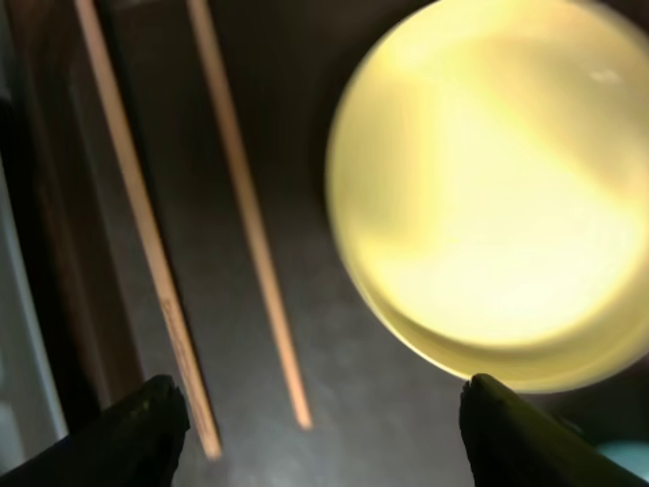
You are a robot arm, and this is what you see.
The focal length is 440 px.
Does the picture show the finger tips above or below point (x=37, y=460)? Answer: Above
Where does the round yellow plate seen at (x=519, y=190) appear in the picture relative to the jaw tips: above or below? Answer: Above
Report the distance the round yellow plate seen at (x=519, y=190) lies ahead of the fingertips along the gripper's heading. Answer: 0.14 meters
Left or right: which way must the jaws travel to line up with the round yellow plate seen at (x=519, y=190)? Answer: Right
